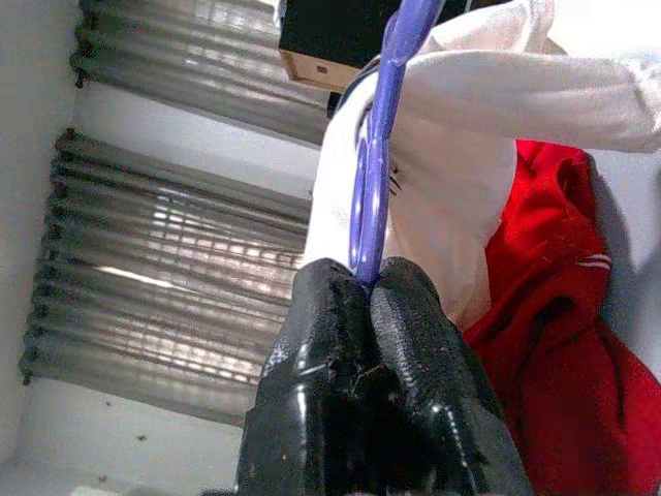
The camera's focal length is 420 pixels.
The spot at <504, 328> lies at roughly 246 millimeters from the camera.
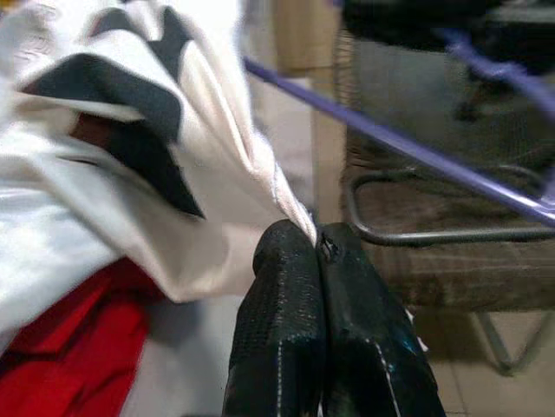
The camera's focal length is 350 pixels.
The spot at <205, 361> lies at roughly 221 millimeters from the camera.
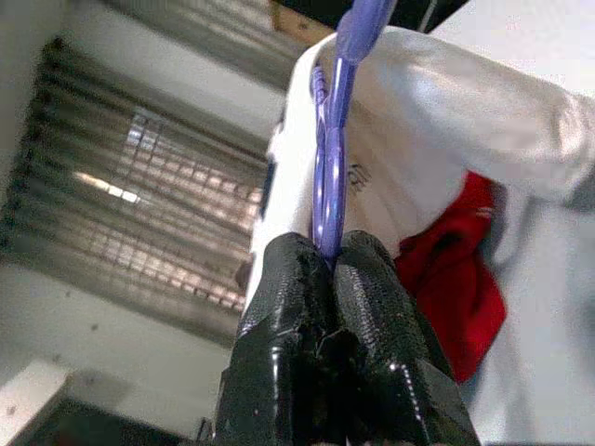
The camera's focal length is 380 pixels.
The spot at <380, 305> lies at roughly 64 millimeters from the camera.
